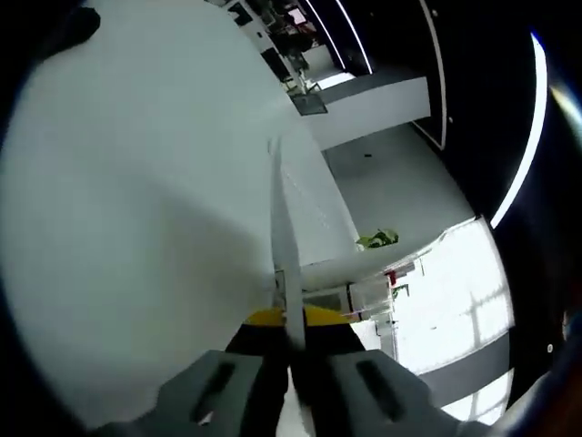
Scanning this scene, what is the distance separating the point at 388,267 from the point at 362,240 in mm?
1067

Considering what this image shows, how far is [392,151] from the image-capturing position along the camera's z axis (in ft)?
9.81

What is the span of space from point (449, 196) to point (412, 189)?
641mm

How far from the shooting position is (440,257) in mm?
1947

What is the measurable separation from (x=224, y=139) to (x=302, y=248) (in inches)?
8.23

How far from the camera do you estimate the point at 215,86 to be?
21.0 centimetres

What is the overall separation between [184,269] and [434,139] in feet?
12.73

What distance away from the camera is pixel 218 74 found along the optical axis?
225mm

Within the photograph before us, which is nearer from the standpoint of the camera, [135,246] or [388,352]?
[135,246]

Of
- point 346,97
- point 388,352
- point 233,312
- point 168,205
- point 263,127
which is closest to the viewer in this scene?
point 168,205

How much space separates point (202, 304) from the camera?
114 millimetres

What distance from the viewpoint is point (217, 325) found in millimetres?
118

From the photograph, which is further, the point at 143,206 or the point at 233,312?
the point at 233,312

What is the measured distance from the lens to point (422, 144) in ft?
9.07

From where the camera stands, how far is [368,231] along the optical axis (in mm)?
2582

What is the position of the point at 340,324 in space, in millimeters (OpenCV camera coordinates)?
(23, 51, 81)

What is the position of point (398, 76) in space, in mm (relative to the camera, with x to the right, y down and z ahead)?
(1565, -2114, 1957)
